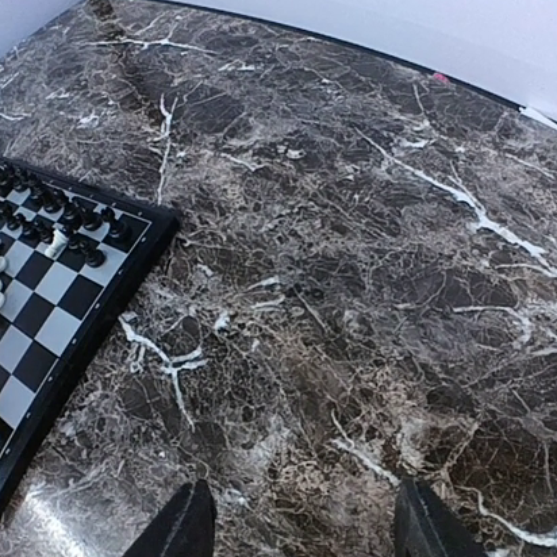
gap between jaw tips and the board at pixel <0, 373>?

Approximately 0.310 meters.

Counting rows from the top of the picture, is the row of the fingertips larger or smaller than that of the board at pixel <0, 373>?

Larger.

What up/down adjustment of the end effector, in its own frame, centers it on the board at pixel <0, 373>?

0.113 meters down.

